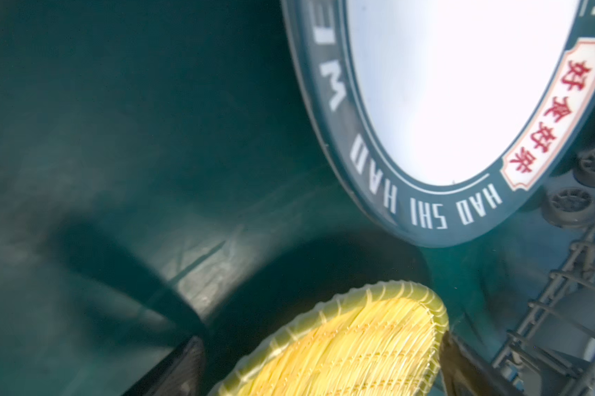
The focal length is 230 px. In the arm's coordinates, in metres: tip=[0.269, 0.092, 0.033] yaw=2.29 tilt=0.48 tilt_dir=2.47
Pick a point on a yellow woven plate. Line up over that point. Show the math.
Yellow woven plate: at (362, 346)
Where the gripper would land: (297, 306)
Offset right in the image ≈ 0.032 m
Offset up in the image ≈ -0.030 m
Image right, in the arm's axes = (cos(yaw), sin(yaw)) = (cos(2.29), sin(2.29)) = (-0.659, 0.752)
Image up, in the arm's axes = (-sin(yaw), cos(yaw)) = (-0.752, -0.659)
Move = offset right · image right + offset up · image up = 0.032 · (-0.659, 0.752) + (-0.030) · (-0.752, -0.659) = (0.001, 0.044) m
Goal = tip + move = (0.269, 0.092) + (0.001, 0.044) = (0.270, 0.136) m
Distance to move = √(0.001² + 0.044²) = 0.044 m
Lined up to begin with (within 0.02 m)? 0.044 ≥ 0.02, so no
